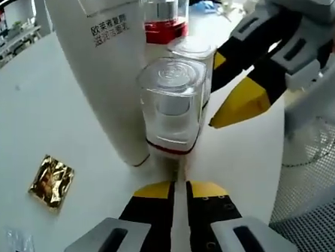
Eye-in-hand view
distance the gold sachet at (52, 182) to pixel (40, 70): 36.5 centimetres.
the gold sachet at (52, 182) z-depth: 14.8 centimetres.
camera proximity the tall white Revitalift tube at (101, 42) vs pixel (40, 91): The tall white Revitalift tube at (101, 42).
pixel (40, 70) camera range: 33.1 centimetres.
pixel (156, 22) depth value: 8.7 centimetres.
